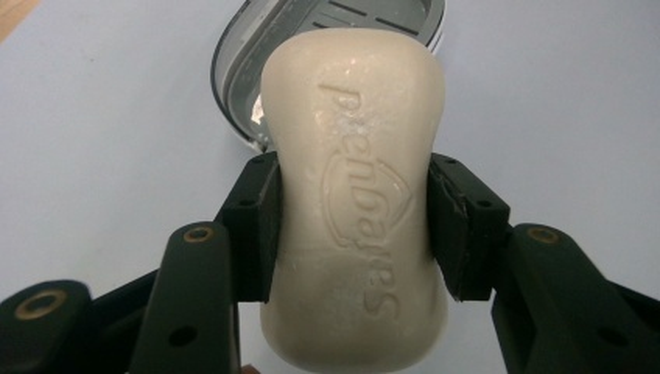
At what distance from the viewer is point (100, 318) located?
64 millimetres

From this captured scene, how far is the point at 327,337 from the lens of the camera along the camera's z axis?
0.293 ft

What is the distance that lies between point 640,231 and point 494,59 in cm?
13.9

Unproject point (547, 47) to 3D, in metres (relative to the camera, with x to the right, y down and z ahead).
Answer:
(0.143, -0.092, 0.221)

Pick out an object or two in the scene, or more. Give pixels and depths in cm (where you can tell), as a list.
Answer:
- soap dish [326,14]
- soap bar [354,203]: 8.9 cm

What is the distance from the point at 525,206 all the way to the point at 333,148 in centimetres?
16.9

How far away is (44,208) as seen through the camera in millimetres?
201

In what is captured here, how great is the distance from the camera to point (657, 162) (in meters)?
0.213

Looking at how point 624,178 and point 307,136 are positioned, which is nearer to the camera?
point 307,136

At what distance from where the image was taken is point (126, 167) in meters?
0.206

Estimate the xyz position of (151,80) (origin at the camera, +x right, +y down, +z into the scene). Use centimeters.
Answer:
(-11.4, -6.8, 21.5)

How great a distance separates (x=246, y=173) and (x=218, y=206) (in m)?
0.120

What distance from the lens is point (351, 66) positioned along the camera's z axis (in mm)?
88

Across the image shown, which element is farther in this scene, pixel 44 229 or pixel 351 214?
pixel 44 229

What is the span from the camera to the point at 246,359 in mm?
192

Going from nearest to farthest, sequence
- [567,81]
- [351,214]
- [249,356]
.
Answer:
[351,214] < [249,356] < [567,81]

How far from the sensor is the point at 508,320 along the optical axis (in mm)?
73

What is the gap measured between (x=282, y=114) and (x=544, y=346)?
0.077 metres
